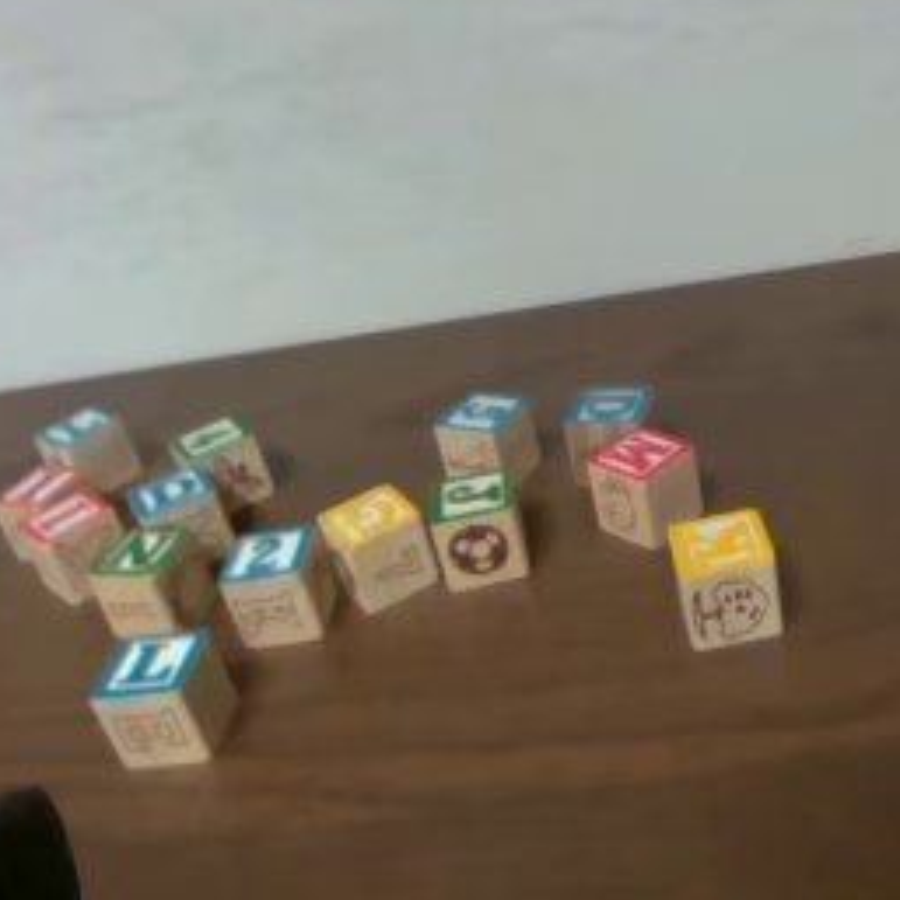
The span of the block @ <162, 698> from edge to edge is 41 millimeters.
